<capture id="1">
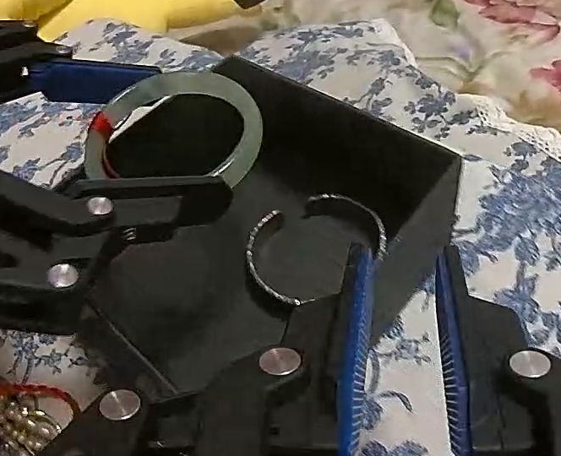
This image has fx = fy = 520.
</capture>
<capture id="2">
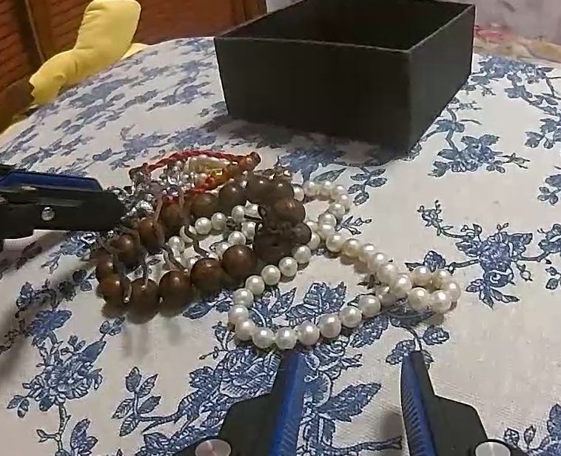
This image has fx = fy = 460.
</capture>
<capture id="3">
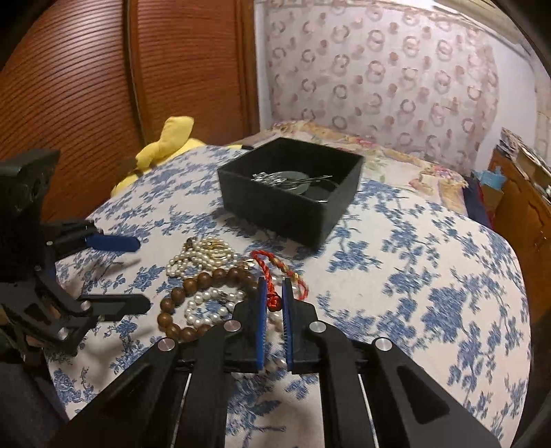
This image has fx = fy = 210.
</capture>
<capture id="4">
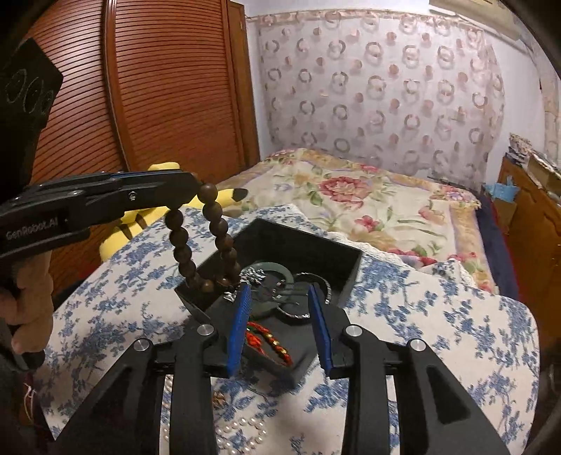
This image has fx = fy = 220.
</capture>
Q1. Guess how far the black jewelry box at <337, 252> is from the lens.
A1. 207 mm

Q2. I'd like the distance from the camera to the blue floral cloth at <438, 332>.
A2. 162 mm

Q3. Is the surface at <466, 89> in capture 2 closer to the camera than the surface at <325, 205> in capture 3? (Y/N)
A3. N

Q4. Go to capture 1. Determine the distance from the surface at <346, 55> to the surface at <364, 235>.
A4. 481 mm

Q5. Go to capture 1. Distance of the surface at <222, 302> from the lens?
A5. 227 mm

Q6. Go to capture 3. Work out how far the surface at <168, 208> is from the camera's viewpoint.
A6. 274 mm

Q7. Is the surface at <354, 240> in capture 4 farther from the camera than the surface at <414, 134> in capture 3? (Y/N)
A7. N

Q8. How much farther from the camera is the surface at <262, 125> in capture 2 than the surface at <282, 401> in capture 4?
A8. 145 mm

